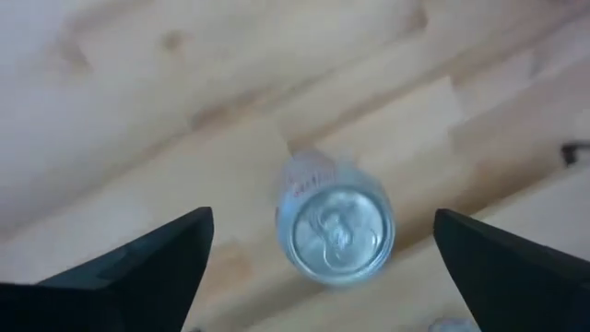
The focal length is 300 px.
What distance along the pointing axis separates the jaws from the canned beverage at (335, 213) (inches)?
1.4 inches
